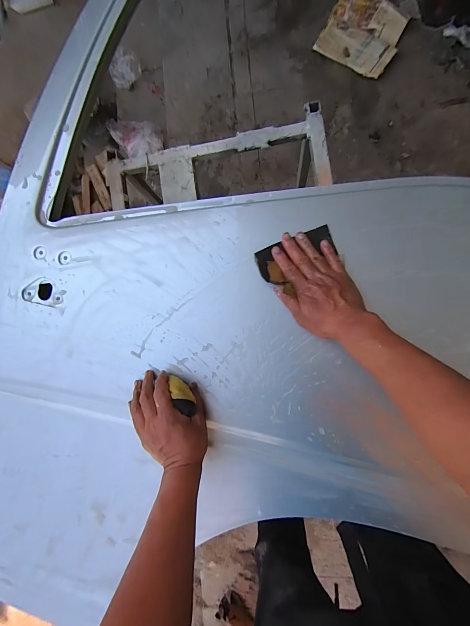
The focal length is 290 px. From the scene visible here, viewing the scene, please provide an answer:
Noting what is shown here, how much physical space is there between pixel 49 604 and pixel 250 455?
1.728ft

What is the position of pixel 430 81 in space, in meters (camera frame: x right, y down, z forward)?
(0.789, -0.935, 1.173)

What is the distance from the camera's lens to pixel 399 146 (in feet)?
3.79

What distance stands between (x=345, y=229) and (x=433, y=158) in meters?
1.02

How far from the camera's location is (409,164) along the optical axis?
3.767 feet

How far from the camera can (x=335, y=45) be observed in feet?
3.98

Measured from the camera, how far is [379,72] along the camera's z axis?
1182 mm

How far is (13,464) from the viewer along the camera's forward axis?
0.58m

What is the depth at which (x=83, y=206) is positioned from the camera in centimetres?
161.1

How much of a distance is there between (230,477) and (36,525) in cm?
41.0

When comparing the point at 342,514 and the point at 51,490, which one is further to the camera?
the point at 51,490

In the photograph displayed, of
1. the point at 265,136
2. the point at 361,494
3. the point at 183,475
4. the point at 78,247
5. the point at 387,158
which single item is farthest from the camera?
the point at 387,158

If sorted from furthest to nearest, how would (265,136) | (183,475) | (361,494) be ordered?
(265,136), (361,494), (183,475)

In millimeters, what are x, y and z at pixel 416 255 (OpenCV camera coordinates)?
(313, -99, 501)

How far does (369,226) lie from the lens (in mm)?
512

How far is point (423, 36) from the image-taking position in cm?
120.2

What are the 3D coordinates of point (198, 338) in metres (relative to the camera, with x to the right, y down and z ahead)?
(-0.067, 0.046, 0.531)

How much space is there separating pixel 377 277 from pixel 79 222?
57.7cm

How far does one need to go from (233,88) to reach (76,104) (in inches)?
37.84

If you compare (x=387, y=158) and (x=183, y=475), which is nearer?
(x=183, y=475)

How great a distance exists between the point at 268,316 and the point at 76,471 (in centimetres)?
47.9

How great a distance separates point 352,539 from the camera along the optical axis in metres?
0.51
